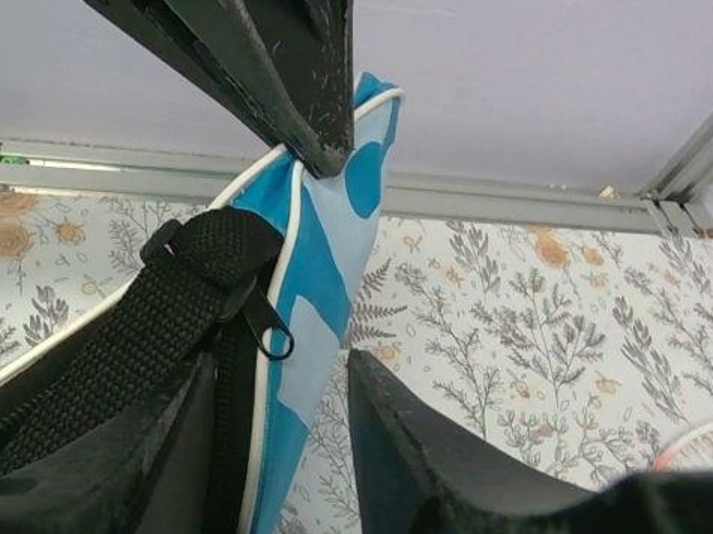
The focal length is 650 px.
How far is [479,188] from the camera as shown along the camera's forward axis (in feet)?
1.96

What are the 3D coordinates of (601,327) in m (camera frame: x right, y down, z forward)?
(0.181, 0.046, 0.508)

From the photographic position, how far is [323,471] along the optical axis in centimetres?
36.4

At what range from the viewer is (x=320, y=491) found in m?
0.36

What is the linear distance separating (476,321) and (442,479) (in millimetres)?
402

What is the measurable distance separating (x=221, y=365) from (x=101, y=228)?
0.32m

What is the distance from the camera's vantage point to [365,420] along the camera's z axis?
0.12 meters

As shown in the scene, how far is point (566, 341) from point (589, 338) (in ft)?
0.07

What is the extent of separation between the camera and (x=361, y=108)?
19.9 cm

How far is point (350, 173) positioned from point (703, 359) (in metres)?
0.43

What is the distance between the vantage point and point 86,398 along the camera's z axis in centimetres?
12.2

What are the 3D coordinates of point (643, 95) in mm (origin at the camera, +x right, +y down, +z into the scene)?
(248, -150, 602)

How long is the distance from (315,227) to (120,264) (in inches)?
10.82

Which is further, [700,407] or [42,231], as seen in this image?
[700,407]

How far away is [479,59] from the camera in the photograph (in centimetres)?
54.1

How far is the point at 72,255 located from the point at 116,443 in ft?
1.15

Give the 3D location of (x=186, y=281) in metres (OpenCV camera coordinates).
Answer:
(-0.037, 0.003, 0.139)

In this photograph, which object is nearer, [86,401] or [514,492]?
[514,492]

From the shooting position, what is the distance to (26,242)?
399mm

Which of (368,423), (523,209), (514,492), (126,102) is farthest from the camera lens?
(523,209)

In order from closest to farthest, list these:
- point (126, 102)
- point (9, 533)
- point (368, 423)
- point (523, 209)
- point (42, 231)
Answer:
point (9, 533) → point (368, 423) → point (42, 231) → point (126, 102) → point (523, 209)

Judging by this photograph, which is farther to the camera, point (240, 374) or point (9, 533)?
point (240, 374)

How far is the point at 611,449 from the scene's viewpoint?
438mm
